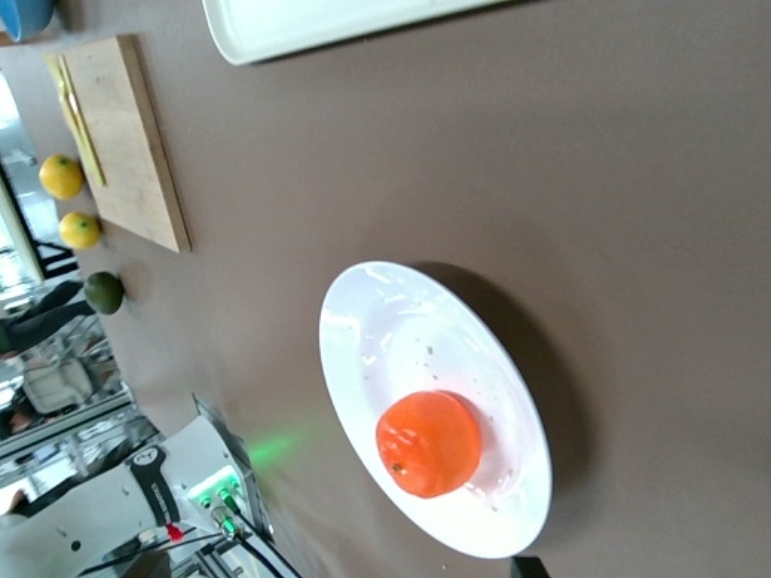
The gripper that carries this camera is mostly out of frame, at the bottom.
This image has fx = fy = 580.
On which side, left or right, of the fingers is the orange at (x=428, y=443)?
Right
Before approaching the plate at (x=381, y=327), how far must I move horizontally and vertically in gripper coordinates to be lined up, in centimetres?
Right by 1.1 centimetres / up by 5.3 centimetres
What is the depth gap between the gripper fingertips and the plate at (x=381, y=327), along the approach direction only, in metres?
0.261 metres
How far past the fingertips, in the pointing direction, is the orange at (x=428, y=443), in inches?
7.7 inches
